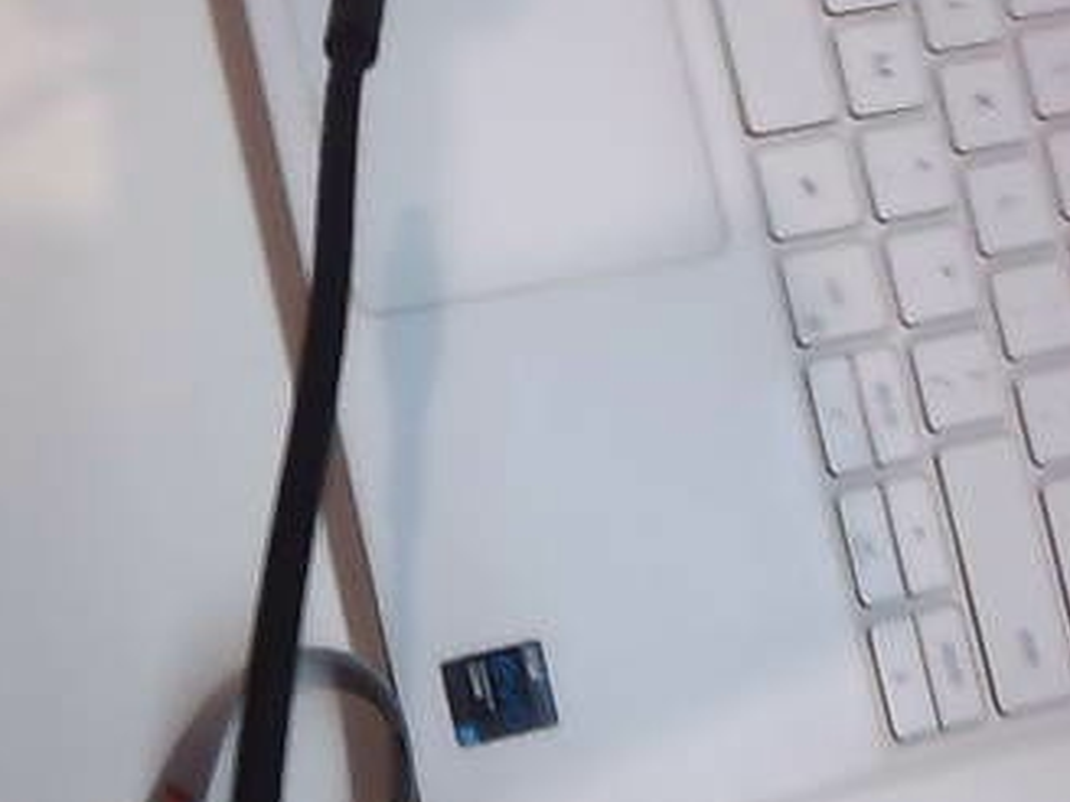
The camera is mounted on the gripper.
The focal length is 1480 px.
<question>What's the grasp width for the small dark-blue square sticker at pixel (500, 689) in centimeters? Round it.</question>
<answer>2 cm</answer>
<question>how far away is the small dark-blue square sticker at pixel (500, 689) from the camera in this shot
(Unit: centimeters) Round it.</question>
<answer>25 cm</answer>
